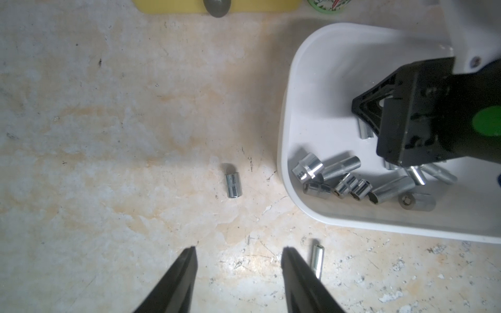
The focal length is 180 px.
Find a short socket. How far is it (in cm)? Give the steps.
Location: (308, 167)
Edges: (297, 178), (318, 159)
Span in the image = sqrt((318 - 297)^2 + (178 - 159)^2) = 28 px
Actual span: about 3.0 cm
Depth = focal length * actual span / span in the image = 180 * 3.0 / 28 = 19.3 cm
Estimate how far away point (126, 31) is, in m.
0.211
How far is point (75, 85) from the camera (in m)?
0.207
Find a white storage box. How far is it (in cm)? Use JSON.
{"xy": [348, 55], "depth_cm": 18.0}
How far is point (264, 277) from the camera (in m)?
0.209
